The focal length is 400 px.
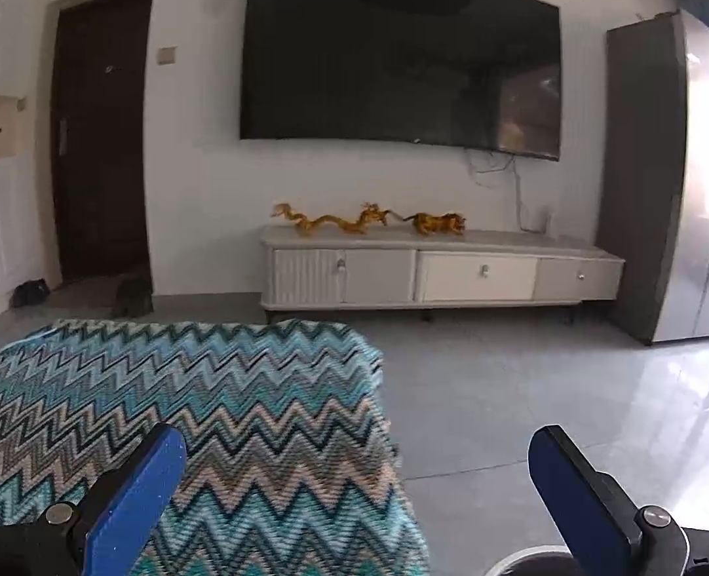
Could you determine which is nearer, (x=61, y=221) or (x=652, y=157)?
(x=652, y=157)

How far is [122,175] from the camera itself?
2.169 meters

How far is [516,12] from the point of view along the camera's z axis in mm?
1542

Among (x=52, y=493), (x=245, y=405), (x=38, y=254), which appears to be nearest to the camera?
(x=52, y=493)

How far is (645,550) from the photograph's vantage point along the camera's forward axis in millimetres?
53

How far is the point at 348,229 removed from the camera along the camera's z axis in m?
1.739

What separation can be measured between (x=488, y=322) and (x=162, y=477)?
1.907 meters

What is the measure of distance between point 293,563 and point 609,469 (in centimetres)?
104.3

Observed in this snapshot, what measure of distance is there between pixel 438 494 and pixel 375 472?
0.638 metres

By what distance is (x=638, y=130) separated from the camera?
159.0 centimetres

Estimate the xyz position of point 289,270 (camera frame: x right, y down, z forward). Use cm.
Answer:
(-25.8, -7.1, 159.2)

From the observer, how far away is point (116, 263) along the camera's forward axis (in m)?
2.336

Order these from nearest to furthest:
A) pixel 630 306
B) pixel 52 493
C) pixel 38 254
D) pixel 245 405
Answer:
pixel 52 493
pixel 245 405
pixel 630 306
pixel 38 254

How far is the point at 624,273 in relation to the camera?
1.797 meters

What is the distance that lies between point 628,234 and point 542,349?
2.789 ft

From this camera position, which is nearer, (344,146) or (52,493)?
(52,493)

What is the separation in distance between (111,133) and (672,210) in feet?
10.293

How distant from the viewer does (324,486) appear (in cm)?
32.4

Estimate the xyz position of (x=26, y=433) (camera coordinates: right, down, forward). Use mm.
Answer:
(-380, 160, 328)

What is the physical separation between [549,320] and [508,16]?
157.1cm

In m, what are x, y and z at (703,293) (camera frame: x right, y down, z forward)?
(1.855, -0.004, 1.553)

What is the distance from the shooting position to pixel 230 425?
1.308 ft

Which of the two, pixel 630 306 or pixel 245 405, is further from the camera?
pixel 630 306
